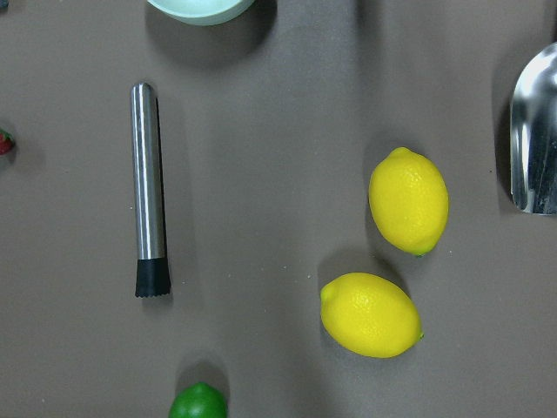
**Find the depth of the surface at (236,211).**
The depth is 39.5 centimetres.

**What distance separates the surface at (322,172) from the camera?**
Somewhere near 38.9 centimetres.

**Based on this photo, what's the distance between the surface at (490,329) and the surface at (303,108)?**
My estimate is 27.0 centimetres.

